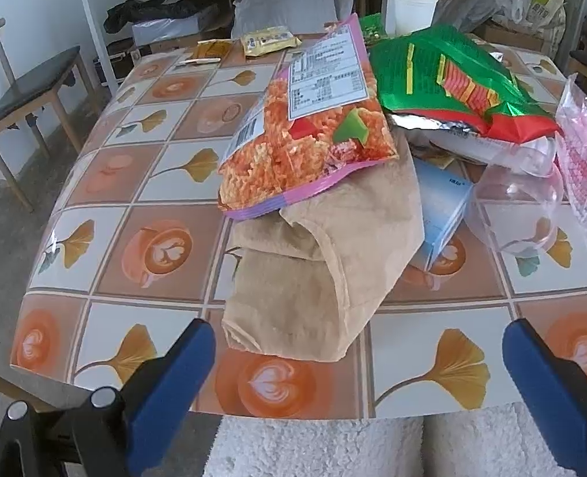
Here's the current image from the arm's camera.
the table seen at (67, 359) camera distance (centimeters) ... 20.9
the point at (100, 335) camera range (centimeters) ... 22.0
estimated depth of the white cup seen at (413, 10) (centimeters) ... 44.8
the green snack bag seen at (448, 82) distance from viewpoint (centimeters) ... 21.5
the point at (143, 19) depth (from camera) (centimeters) ... 114.7
